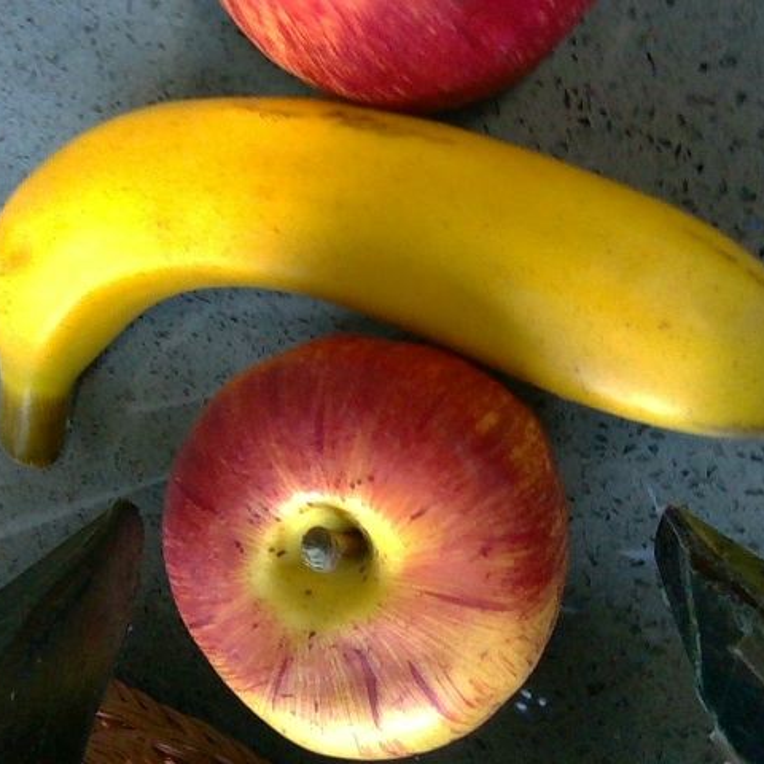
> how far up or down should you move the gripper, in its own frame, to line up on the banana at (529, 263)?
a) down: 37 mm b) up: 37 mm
b) up: 37 mm
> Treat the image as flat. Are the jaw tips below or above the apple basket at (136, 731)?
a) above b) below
a) above
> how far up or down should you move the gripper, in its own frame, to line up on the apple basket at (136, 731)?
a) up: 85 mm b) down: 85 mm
b) down: 85 mm
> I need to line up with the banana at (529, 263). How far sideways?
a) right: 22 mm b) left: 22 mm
a) right: 22 mm
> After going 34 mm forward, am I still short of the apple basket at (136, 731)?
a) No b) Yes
a) No
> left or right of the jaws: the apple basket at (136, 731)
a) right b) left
b) left
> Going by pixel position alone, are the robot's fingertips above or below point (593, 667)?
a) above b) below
a) above
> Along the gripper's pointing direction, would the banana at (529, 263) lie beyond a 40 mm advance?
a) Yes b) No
b) No
